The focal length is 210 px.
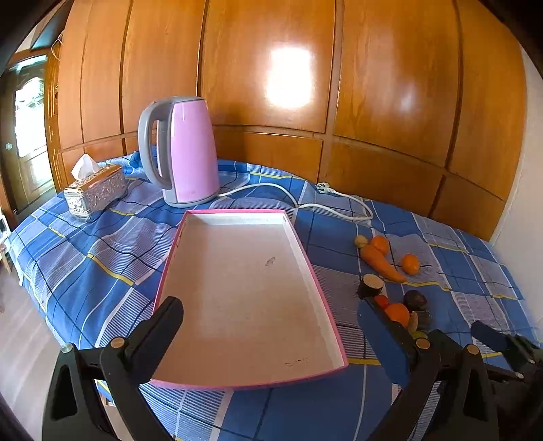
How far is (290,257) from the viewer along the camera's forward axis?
12.72 inches

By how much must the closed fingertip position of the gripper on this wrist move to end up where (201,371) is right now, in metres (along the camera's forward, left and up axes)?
(0.036, 0.067, -0.099)

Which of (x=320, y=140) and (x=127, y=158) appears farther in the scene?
(x=127, y=158)

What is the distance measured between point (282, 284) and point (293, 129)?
1.418 ft

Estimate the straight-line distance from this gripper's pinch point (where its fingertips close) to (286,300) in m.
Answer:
0.134

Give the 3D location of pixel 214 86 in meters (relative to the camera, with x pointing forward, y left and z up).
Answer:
(0.476, 0.160, 0.435)

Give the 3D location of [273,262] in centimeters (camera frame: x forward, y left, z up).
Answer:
(31.2, -0.5, -3.9)

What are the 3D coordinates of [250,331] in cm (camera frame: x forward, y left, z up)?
(21.4, 2.1, -10.6)

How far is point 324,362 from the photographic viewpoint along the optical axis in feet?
0.605

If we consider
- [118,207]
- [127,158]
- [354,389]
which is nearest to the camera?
[354,389]

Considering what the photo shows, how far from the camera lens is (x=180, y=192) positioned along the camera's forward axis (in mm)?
415

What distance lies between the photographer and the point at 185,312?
0.221 metres

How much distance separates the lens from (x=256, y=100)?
18.99 inches

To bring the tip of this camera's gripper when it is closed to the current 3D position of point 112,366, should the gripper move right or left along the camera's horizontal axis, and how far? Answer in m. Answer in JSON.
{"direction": "left", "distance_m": 0.055}

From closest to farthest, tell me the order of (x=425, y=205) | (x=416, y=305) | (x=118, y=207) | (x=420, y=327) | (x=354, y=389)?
1. (x=354, y=389)
2. (x=420, y=327)
3. (x=416, y=305)
4. (x=118, y=207)
5. (x=425, y=205)

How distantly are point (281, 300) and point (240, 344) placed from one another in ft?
0.261

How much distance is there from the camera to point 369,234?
0.395 metres

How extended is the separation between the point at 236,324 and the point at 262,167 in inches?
18.07

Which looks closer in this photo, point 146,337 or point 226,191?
point 146,337

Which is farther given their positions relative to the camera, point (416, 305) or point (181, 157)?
point (181, 157)

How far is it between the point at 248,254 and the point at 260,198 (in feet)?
0.582

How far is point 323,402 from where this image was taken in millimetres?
149

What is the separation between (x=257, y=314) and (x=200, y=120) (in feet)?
1.241

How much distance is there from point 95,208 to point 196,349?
45.7 centimetres

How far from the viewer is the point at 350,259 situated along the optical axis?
0.341 meters

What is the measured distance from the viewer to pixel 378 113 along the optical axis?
42.2 cm

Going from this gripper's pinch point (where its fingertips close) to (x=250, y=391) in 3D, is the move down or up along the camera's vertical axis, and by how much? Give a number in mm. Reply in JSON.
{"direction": "down", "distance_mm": 113}
